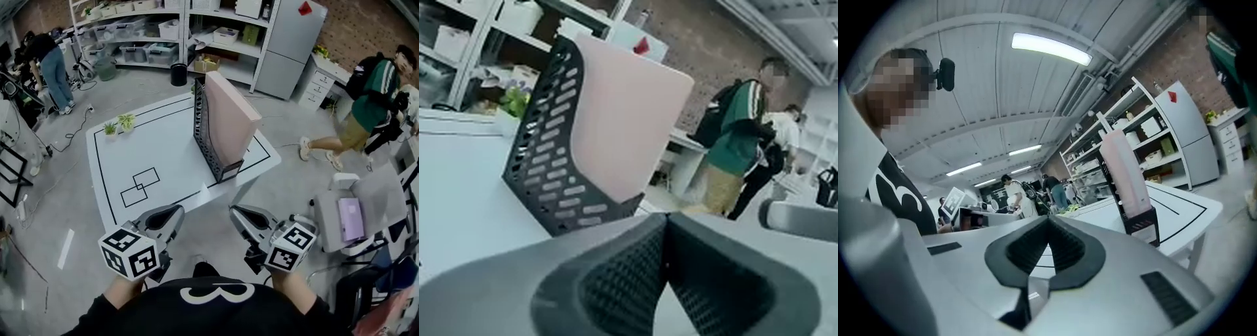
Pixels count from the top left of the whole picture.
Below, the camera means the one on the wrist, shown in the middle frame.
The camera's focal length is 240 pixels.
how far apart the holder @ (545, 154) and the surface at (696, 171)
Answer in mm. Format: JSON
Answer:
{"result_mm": 2974}
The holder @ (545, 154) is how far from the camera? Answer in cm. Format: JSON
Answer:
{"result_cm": 43.2}
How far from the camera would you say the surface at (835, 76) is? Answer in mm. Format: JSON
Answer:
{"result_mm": 3159}
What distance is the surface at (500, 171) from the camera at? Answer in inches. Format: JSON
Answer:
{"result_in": 20.4}
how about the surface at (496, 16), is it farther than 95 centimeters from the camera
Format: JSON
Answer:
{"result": true}
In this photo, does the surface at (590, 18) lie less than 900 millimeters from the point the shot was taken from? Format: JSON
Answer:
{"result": false}
